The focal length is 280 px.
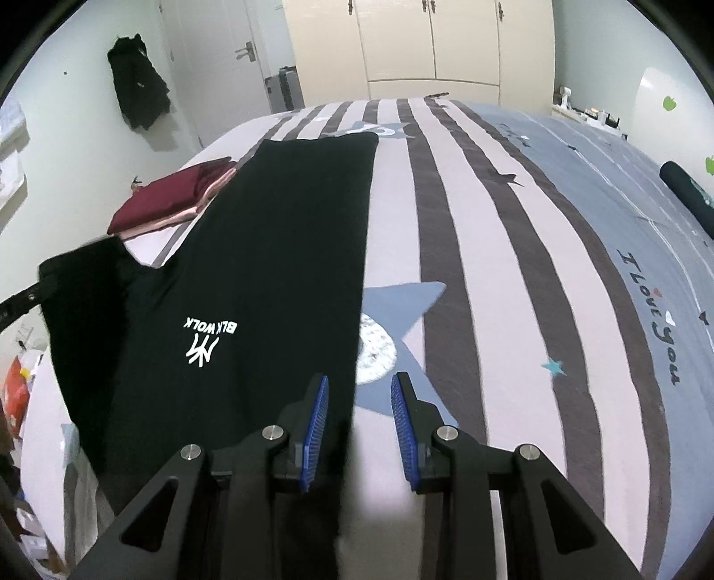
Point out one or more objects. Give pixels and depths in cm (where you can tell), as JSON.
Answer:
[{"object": "black T-shirt", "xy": [286, 250], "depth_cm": 26.9}, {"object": "wardrobe", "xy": [429, 45]}, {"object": "striped bedspread", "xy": [491, 268], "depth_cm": 22.9}]

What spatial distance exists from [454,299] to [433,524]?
0.541 feet

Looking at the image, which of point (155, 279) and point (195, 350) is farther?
point (155, 279)

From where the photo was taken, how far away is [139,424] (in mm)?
169

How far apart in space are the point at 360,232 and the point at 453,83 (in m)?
1.508

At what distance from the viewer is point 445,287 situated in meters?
0.222

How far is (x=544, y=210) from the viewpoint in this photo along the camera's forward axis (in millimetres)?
279

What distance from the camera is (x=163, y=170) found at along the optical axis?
5.218 feet

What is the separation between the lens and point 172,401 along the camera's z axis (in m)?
0.180

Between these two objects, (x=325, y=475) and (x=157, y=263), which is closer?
(x=325, y=475)

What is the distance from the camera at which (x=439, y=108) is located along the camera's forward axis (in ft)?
2.139

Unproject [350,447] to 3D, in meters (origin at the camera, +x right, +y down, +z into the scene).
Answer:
(-0.004, 0.084, 0.154)

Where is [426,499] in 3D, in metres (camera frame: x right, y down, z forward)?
(0.039, 0.107, 0.127)

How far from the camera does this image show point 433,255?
0.816ft

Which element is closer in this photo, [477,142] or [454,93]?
[477,142]

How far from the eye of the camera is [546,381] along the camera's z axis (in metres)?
0.157

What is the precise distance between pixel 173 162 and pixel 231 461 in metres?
2.529

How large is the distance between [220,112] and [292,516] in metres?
2.561
